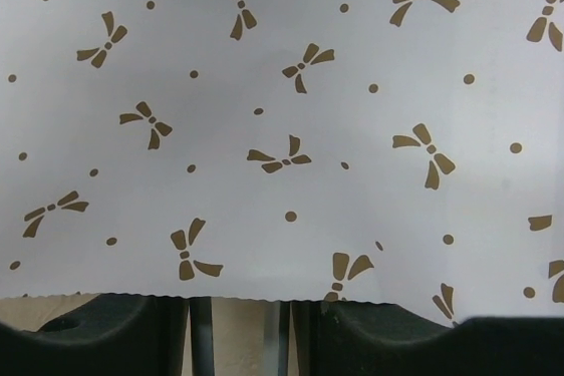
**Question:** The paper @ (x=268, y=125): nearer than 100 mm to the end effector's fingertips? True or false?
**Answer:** True

